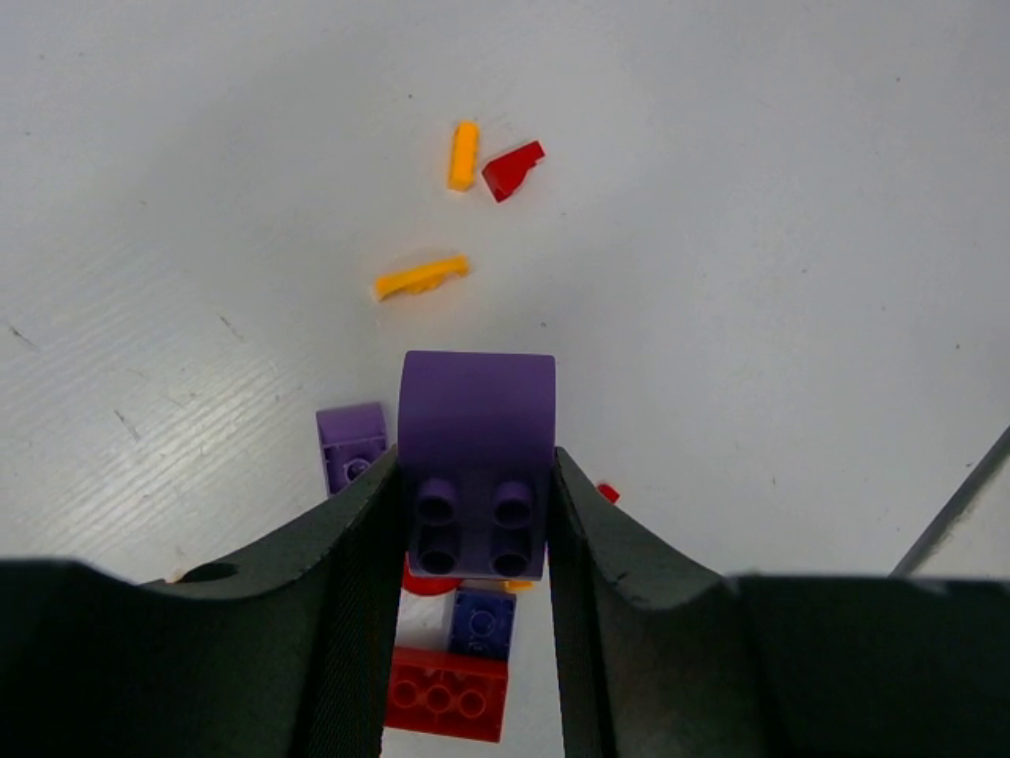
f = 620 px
To make 'the purple lego located at 475,457 is ___ the camera than the purple brick located at 482,615' true, which would you put in the blank, closer to or farther from?
closer to
Does `assert z(the purple brick located at 482,615) >= z(the purple lego located at 475,457)` pass, with z the distance along the camera's optical axis?
yes
